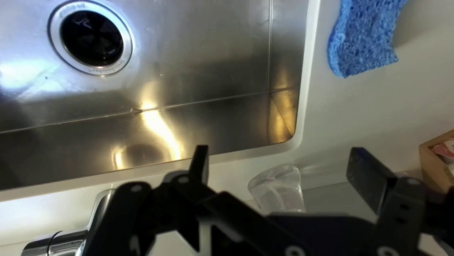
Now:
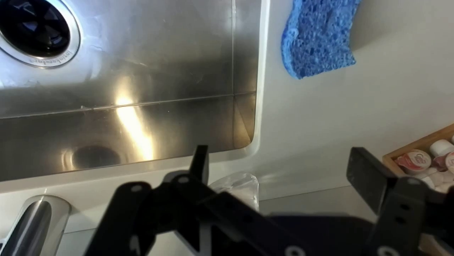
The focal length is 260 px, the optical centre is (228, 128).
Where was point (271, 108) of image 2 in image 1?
[315, 105]
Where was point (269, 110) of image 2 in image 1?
[313, 107]
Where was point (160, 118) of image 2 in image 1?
[203, 117]
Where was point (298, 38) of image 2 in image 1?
[345, 42]
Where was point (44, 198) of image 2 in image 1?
[113, 191]
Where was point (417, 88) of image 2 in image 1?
out of view
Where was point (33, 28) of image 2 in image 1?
[90, 41]
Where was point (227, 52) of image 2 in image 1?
[264, 53]
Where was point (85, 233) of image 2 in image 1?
hidden
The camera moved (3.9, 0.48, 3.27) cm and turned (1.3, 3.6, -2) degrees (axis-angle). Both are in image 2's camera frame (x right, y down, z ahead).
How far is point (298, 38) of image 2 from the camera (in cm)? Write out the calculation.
Same point in image 1: (345, 42)
Lens distortion: small
With the camera's turn undone = (345, 42) rotated by (-1.3, -3.6, 2) degrees = (328, 54)
Disparity in x = 328 - 298 = 30 px
Pixels from centre = 328 - 228 = 100 px
Depth = (focal length * move right - pixels from centre * move ahead) / disparity = (260 * 3.9 - 100 * 3.27) / 30 = (1014 - 327) / 30 = 687 / 30 = 22.9 cm
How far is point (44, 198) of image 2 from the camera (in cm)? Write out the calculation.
Same point in image 1: (113, 191)
Lens distortion: small
With the camera's turn undone = (113, 191) rotated by (-1.3, -3.6, 2) degrees = (90, 195)
Disparity in x = 90 - 44 = 46 px
Pixels from centre = 90 - 228 = -138 px
Depth = (focal length * move right - pixels from centre * move ahead) / disparity = (260 * 3.9 - (-138) * 3.27) / 46 = (1014 - (-451.26)) / 46 = 1465.26 / 46 = 31.9 cm
